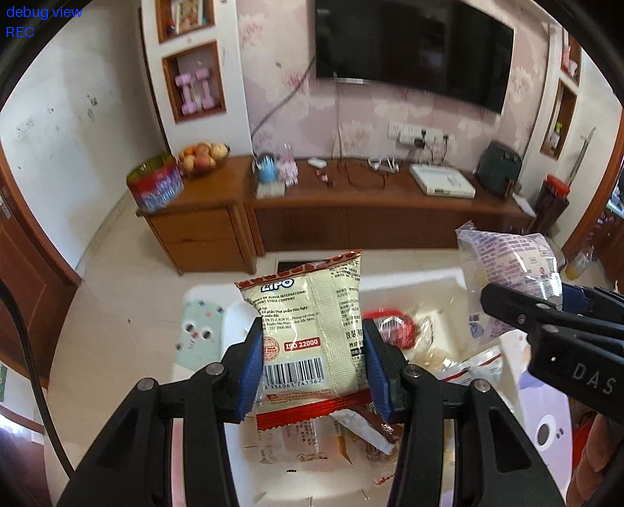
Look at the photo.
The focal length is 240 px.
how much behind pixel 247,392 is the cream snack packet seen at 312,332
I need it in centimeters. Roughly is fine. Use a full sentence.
Along the depth axis, the cream snack packet seen at 312,332 lies beyond pixel 247,392 by 4 cm.
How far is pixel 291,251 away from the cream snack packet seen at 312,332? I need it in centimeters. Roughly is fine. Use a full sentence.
The vector from pixel 291,251 to the cream snack packet seen at 312,332 has a length of 118 cm.
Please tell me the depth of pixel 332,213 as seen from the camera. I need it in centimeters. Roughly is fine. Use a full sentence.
The distance from the camera to pixel 332,213 is 107 cm.
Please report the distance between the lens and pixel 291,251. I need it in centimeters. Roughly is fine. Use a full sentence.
From where the picture was taken, pixel 291,251 is about 128 cm away.
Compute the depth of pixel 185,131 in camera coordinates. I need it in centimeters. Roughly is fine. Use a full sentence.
The depth of pixel 185,131 is 95 cm.
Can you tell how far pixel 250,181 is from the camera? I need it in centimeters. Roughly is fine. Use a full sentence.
From the lens, pixel 250,181 is about 104 cm away.
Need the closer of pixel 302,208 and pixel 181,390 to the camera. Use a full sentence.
Measured from the camera, the closer of pixel 302,208 and pixel 181,390 is pixel 181,390.
